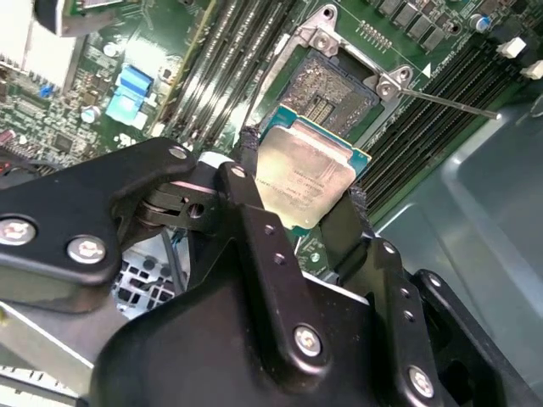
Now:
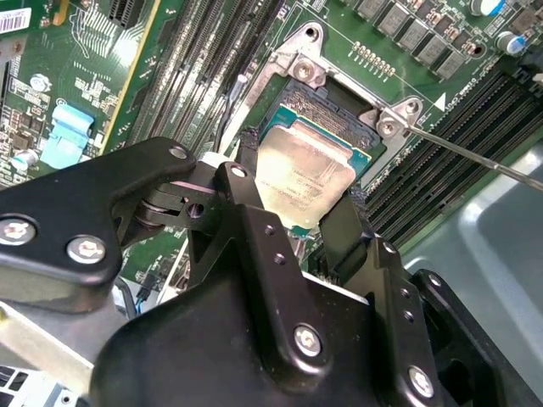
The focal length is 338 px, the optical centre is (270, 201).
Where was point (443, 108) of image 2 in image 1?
[429, 75]
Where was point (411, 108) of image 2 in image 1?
[404, 75]
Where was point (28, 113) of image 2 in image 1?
[98, 75]
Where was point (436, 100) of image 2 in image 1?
[423, 68]
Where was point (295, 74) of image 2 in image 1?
[315, 44]
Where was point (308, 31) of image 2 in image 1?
[325, 12]
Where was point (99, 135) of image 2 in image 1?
[153, 94]
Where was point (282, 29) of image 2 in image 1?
[306, 9]
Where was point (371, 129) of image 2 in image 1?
[372, 91]
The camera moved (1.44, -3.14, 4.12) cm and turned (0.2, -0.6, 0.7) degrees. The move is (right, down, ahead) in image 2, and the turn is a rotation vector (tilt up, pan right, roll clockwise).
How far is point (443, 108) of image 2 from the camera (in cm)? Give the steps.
Match in image 1: (429, 75)
Lens distortion: small
Without the rotation = (429, 75) rotated by (-0.2, 0.6, -0.7) degrees = (432, 74)
Parallax in y = 74 - 108 = -34 px
Pixels from centre = 74 - 201 = -127 px
Depth = (focal length · move down - pixels from centre · move ahead) / parallax = (338 · (-3.14) - (-127) · 4.12) / (-34) = (-1061.32 - (-523.24)) / (-34) = -538.08 / (-34) = 15.8 cm
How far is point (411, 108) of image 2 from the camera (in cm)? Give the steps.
Match in image 1: (404, 75)
Lens distortion: small
Without the rotation = (404, 75) rotated by (-0.2, 0.6, -0.7) degrees = (406, 74)
Parallax in y = 74 - 108 = -34 px
Pixels from centre = 74 - 201 = -127 px
Depth = (focal length · move down - pixels from centre · move ahead) / parallax = (338 · (-3.14) - (-127) · 4.12) / (-34) = (-1061.32 - (-523.24)) / (-34) = -538.08 / (-34) = 15.8 cm
